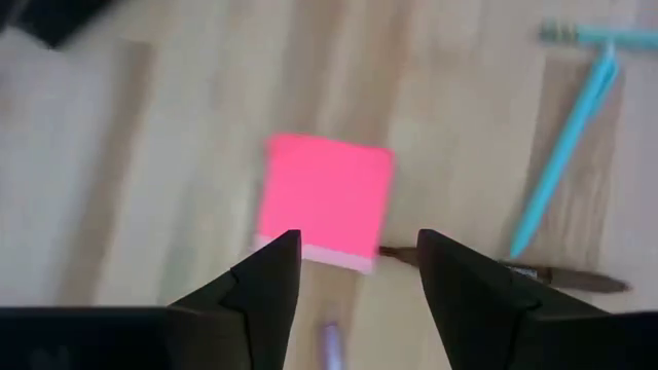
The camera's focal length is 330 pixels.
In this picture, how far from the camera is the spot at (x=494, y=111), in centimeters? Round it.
21 cm

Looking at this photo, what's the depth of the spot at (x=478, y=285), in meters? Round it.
0.07 m

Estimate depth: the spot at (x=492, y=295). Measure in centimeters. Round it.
6 cm

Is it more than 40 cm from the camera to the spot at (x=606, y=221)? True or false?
False

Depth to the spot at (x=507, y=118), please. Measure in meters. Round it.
0.21 m

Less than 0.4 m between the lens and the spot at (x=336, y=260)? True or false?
True

